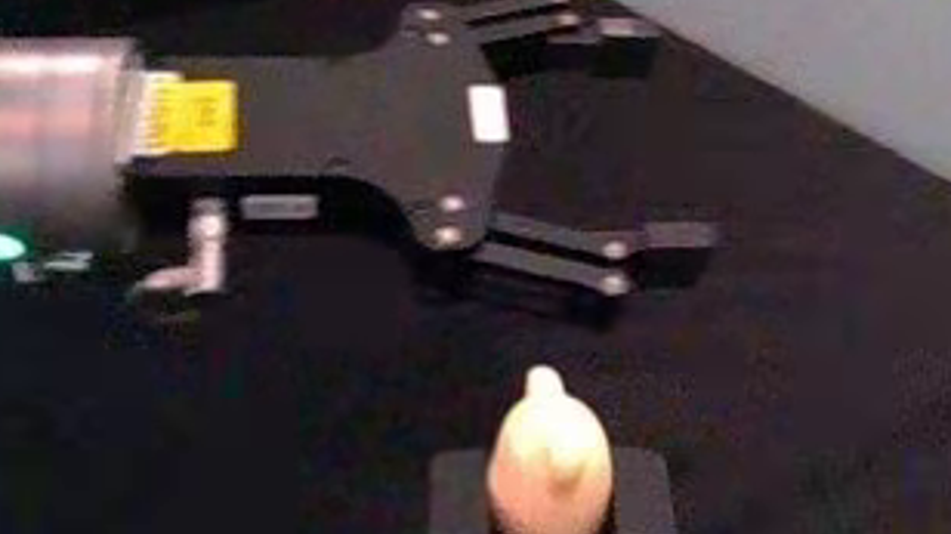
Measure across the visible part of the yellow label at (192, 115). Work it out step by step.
True span ~ 2.4 cm
Edges: (143, 115), (236, 115)
Span in the image = 236 - 143 = 93 px
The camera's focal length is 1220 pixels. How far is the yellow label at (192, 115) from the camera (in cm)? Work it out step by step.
Distance = focal length * true span / span in the image = 1220 * 2.4 / 93 = 31.5 cm
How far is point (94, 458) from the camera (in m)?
0.392
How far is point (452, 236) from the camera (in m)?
0.294
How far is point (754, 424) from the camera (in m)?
0.407
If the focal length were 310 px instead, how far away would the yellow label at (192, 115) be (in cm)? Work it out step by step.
Distance = focal length * true span / span in the image = 310 * 2.4 / 93 = 8.0 cm
